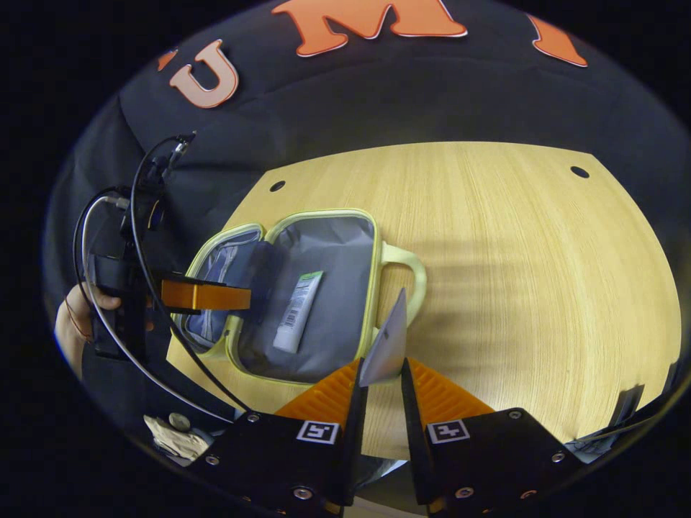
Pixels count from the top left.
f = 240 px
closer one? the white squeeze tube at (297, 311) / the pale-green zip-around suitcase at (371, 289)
The pale-green zip-around suitcase is closer.
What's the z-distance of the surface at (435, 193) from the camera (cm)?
Around 44.5 centimetres.
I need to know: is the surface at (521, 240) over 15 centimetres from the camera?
Yes.
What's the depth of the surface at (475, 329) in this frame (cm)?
It's roughly 26.3 centimetres from the lens.
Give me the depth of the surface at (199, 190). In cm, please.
I'd say 76.5 centimetres.
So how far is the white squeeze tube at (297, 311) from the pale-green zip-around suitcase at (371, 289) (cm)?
13.5 centimetres
